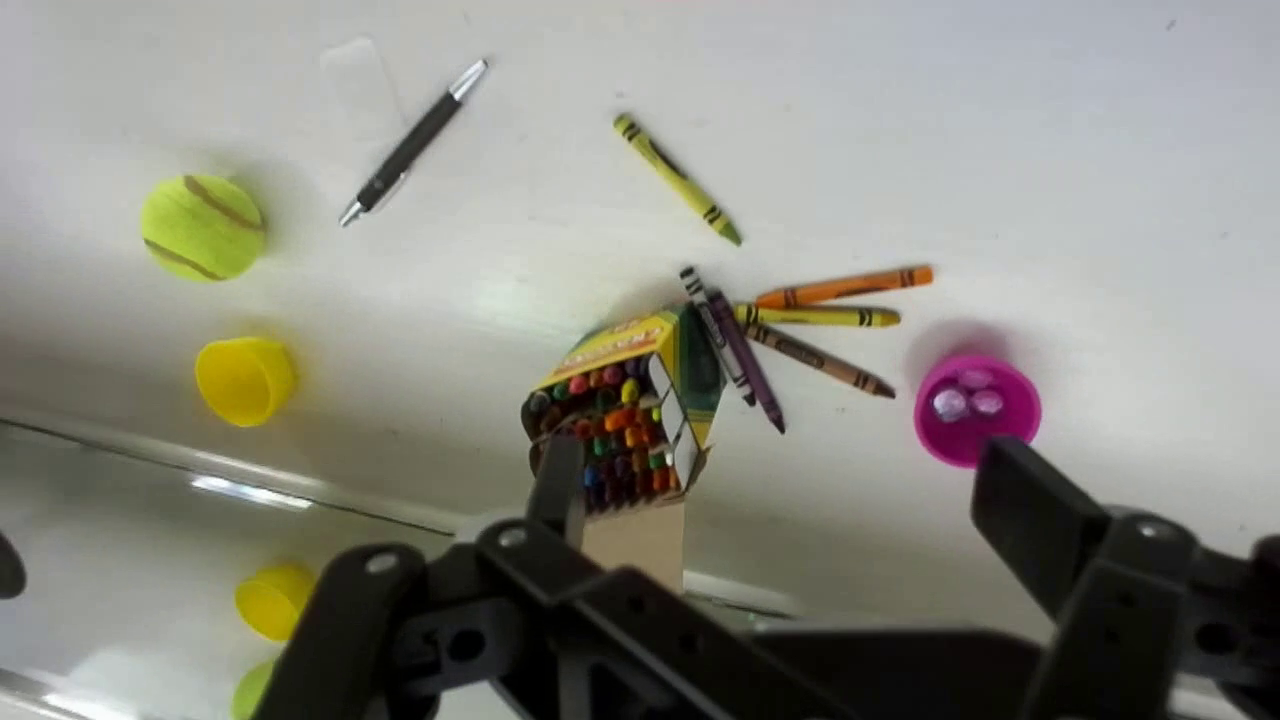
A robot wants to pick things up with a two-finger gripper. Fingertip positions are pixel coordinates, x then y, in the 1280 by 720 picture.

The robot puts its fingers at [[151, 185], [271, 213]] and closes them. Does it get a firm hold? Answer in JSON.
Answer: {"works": true}

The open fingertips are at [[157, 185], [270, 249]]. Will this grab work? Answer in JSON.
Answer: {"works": true}

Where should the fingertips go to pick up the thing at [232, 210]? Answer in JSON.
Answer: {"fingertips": [[205, 286], [227, 158]]}

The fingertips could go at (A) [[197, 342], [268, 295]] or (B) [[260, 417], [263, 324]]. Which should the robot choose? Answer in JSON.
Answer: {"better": "B", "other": "slips"}

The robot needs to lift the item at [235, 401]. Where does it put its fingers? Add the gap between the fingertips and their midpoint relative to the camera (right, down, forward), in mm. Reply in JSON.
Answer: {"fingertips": [[224, 319], [296, 417]], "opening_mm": 81, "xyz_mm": [-266, 3, 508]}

